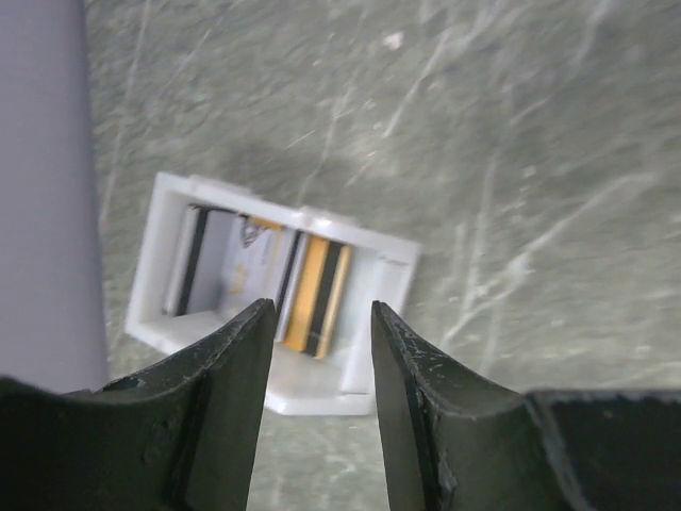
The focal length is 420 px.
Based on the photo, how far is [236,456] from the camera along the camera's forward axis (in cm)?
9.3

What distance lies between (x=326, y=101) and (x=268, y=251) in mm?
125

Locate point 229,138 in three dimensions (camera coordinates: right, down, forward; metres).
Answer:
(-0.095, -0.103, 0.360)

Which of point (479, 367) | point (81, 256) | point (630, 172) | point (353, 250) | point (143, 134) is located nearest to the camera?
point (630, 172)

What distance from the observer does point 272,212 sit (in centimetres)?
25.2

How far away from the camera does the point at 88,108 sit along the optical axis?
449 mm

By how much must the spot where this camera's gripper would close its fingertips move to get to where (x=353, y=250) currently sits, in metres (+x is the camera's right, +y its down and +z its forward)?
(0.010, -0.024, 0.166)

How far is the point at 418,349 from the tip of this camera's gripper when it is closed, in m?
0.055

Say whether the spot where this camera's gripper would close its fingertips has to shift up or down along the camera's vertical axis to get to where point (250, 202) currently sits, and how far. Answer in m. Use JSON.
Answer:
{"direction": "up", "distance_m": 0.053}

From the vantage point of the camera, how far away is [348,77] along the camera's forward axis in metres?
0.316

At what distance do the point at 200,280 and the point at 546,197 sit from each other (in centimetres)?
26.1

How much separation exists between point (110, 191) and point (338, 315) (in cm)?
27.8

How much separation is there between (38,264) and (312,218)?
1.024 ft

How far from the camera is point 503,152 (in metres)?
0.272

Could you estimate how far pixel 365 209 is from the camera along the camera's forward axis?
12.25 inches

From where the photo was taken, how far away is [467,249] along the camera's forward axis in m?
0.282

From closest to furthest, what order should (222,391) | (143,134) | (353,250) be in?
(222,391) → (353,250) → (143,134)

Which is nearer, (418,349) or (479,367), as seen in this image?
(418,349)

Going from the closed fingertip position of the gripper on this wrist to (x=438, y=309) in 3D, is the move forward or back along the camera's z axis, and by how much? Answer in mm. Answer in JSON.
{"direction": "forward", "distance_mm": 141}

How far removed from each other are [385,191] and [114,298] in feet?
0.987

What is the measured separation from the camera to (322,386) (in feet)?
0.922

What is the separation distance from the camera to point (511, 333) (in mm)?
272

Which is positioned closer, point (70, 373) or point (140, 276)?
point (140, 276)

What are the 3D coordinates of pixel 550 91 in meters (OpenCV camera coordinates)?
(0.133, -0.106, 0.261)

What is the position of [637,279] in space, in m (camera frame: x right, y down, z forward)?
(0.176, 0.013, 0.243)

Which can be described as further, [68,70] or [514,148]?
[68,70]

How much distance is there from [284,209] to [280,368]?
0.384 ft
